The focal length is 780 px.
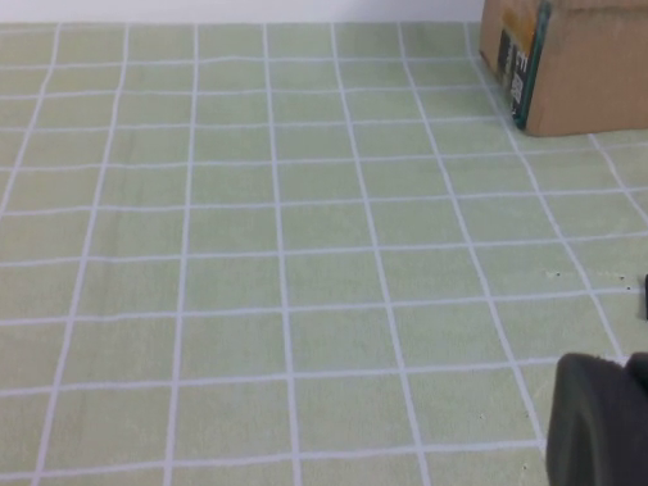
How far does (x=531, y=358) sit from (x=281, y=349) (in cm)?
11.0

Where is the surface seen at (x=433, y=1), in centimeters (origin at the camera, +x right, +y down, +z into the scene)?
(7.9, -17.6, 57.3)

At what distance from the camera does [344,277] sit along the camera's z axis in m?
0.382

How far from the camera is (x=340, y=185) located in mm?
440

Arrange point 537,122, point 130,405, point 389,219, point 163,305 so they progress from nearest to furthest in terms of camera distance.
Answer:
point 130,405 < point 163,305 < point 389,219 < point 537,122

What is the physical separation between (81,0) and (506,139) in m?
0.312

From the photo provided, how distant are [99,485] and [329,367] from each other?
0.104 metres

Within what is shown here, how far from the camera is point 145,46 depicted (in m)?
0.556

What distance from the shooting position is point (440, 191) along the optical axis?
1.433 ft

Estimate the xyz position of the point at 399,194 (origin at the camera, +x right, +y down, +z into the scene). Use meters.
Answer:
(0.042, -0.027, 0.434)

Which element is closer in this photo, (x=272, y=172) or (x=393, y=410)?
(x=393, y=410)

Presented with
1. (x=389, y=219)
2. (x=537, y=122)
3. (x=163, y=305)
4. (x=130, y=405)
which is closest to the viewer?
(x=130, y=405)

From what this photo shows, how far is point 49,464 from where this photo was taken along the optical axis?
30.0cm

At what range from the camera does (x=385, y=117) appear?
1.624 feet

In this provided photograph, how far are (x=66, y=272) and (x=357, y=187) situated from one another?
0.162 meters

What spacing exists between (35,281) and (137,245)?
0.052m

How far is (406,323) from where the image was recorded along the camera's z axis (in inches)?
14.12

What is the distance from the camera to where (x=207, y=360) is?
0.340m

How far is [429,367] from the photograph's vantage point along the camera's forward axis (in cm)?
33.9

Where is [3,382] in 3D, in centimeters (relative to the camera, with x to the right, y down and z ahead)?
(-13.5, 5.9, 33.0)

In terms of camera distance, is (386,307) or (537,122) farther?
(537,122)

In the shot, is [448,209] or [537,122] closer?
[448,209]

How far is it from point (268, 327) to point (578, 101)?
0.822 ft
